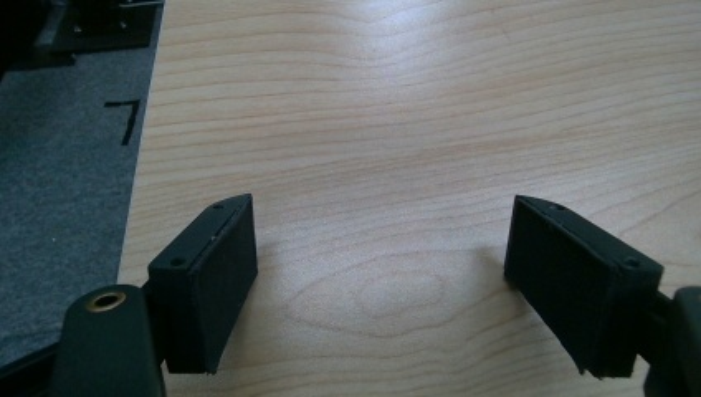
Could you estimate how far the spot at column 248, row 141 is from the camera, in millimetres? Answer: 127 millimetres
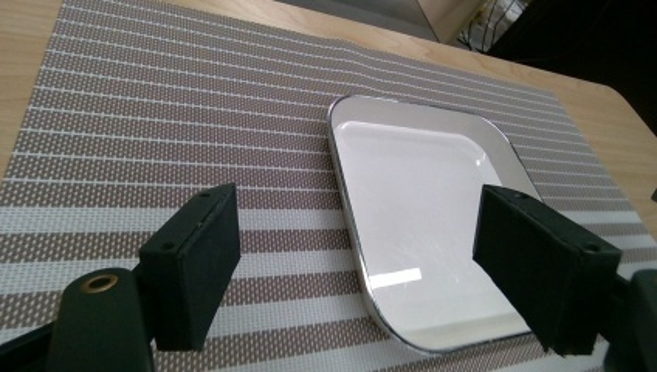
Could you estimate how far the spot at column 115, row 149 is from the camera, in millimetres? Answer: 156 millimetres
